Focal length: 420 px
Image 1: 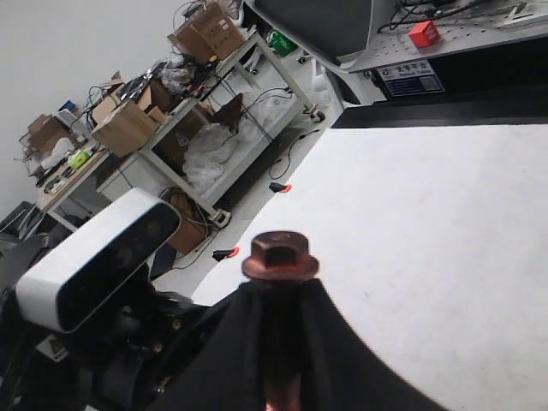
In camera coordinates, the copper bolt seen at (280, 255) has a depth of 0.3 feet.
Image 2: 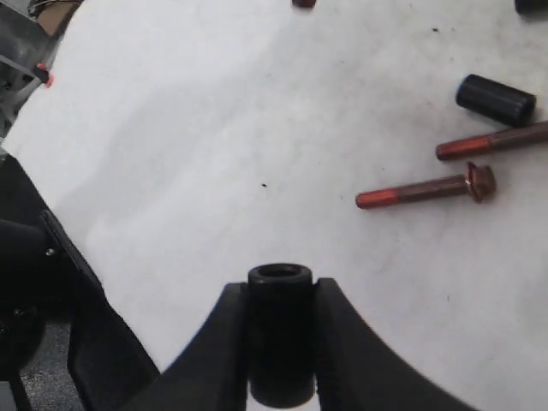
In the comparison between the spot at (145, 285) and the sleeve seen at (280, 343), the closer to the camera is the sleeve seen at (280, 343).
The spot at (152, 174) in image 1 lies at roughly 9.1 feet from the camera.
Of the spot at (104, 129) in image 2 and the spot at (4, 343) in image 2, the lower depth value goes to the spot at (4, 343) in image 2.
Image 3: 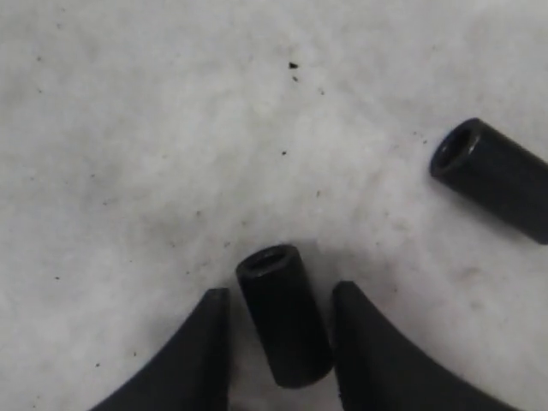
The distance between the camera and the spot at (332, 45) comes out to 0.4 feet.
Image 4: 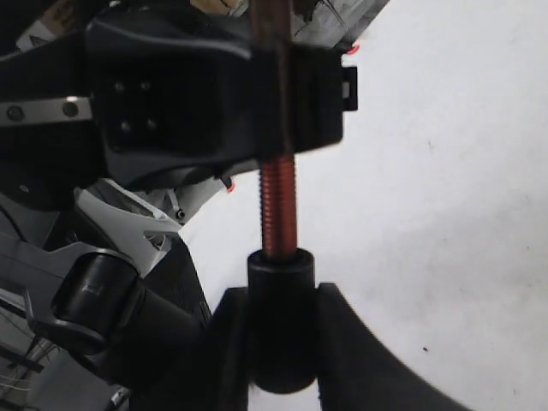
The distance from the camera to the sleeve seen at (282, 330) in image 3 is 0.4 feet.
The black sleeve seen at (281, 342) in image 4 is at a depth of 0.3 feet.
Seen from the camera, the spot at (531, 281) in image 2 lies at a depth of 0.6 feet.
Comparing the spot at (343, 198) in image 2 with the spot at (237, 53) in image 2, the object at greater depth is the spot at (237, 53) in image 2.
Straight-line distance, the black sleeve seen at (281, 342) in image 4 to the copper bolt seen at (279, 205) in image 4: 0.1 feet.
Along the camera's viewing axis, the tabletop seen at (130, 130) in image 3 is 0.4 feet out.
